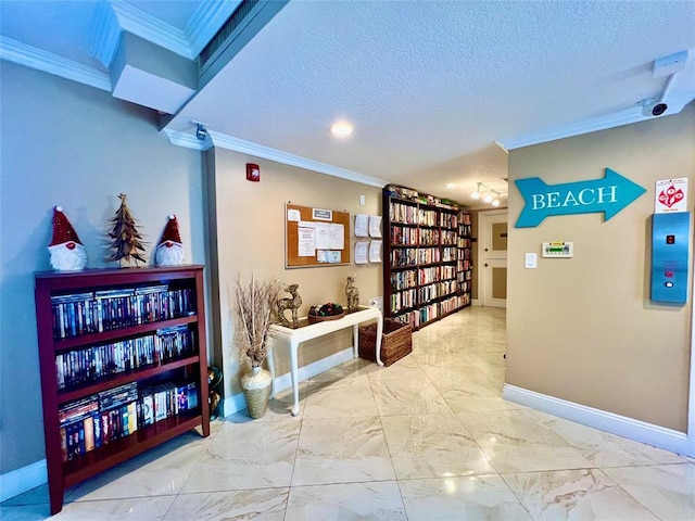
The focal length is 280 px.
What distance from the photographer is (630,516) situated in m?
1.33

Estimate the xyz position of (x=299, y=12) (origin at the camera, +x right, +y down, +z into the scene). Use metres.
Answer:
(-0.18, -0.90, 1.02)

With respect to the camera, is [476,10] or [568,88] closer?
[476,10]

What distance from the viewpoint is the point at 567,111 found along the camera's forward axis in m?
1.81

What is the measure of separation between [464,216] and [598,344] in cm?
415

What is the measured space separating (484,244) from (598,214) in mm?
4173

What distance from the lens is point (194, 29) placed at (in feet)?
4.39

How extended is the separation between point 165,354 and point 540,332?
9.07ft

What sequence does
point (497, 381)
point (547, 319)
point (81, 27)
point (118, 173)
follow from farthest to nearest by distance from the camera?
point (497, 381) → point (547, 319) → point (118, 173) → point (81, 27)

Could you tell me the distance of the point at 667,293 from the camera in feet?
5.71

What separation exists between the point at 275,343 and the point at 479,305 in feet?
16.1

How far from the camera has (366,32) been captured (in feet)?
3.70

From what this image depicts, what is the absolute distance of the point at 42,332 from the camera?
4.46 ft

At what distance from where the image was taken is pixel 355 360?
3.28 metres

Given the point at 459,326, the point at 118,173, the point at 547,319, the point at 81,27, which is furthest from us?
the point at 459,326

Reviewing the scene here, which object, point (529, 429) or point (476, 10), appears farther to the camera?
point (529, 429)

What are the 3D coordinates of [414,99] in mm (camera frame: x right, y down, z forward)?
(386, -932, 1629)

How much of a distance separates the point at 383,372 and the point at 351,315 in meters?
0.76

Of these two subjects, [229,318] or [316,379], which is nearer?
[229,318]

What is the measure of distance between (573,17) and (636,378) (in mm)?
2153

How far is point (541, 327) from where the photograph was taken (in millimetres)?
2229

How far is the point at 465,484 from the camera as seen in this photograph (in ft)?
5.00

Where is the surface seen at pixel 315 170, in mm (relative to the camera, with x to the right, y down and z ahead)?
(-325, -909, 2861)
